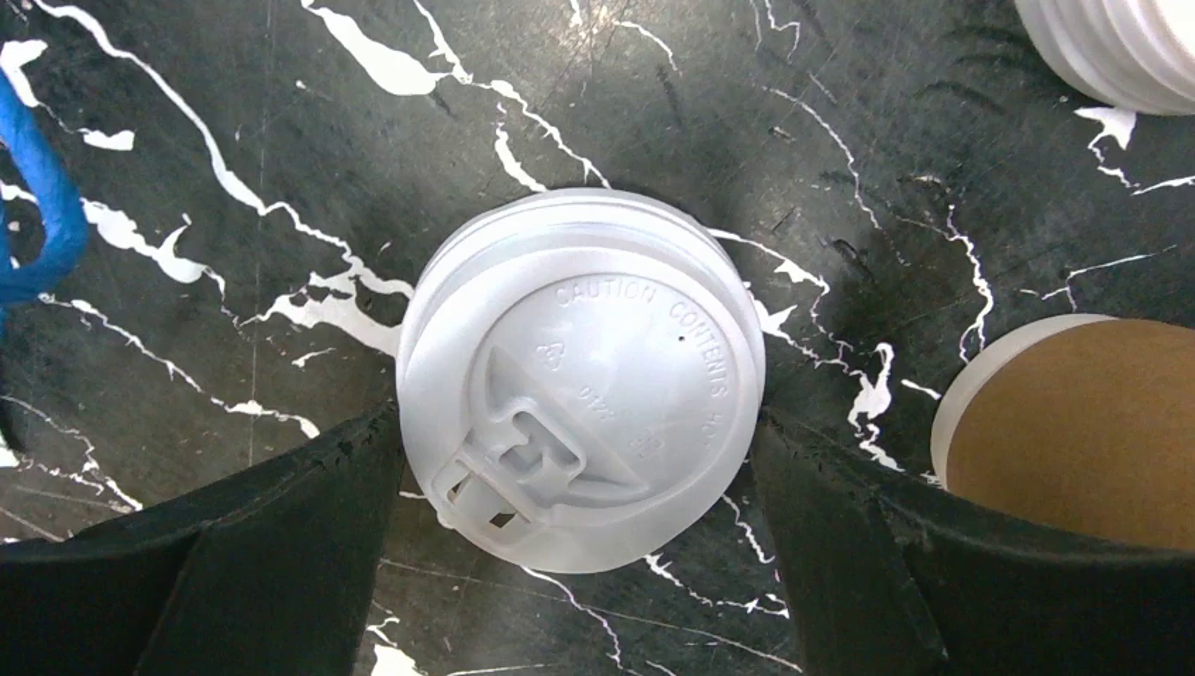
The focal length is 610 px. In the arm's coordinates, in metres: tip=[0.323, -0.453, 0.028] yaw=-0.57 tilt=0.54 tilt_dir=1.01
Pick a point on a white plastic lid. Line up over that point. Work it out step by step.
White plastic lid: pixel (582, 341)
Where the gripper would land: (576, 416)
Gap right in the picture: about 0.001 m
Gap up in the picture: about 0.026 m
Picture right, in the arm's axes = (cos(yaw), sin(yaw)) = (cos(-0.57), sin(-0.57)) = (0.842, -0.540)
Picture up, in the arm's axes = (-sin(yaw), cos(yaw)) = (0.540, 0.842)
Move = gap right * picture right + gap up * picture up = 0.001 * (0.842, -0.540) + 0.026 * (0.540, 0.842) = (0.015, 0.021) m
Target = tip + move = (0.323, -0.453) + (0.015, 0.021) = (0.338, -0.432) m
Distance to move = sqrt(0.015^2 + 0.021^2) = 0.026 m
Lined up to begin with (within 0.02 m)? 0.026 >= 0.02, so no
